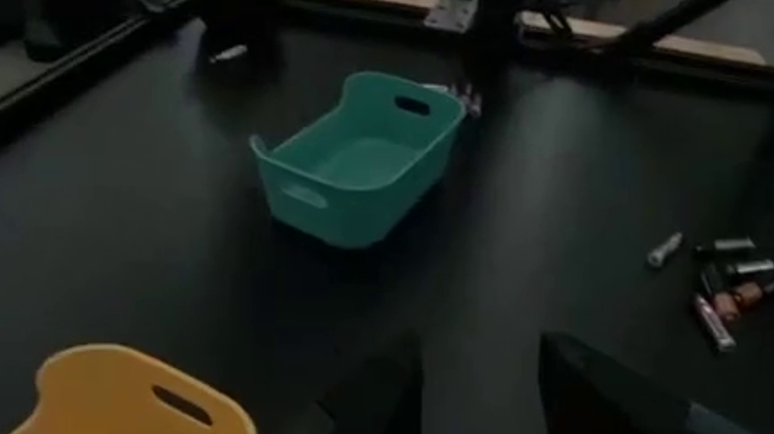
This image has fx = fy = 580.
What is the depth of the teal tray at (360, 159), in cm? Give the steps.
Actual size: about 16.7 cm
Edge pixels: (271, 215), (458, 100)
Size in pixels = sqrt((458 - 271)^2 + (215 - 100)^2) = 220 px
Depth = focal length * actual size / size in pixels = 580 * 16.7 / 220 = 44.0 cm
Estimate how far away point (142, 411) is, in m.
0.256
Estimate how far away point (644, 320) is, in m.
0.371
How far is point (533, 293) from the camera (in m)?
0.380
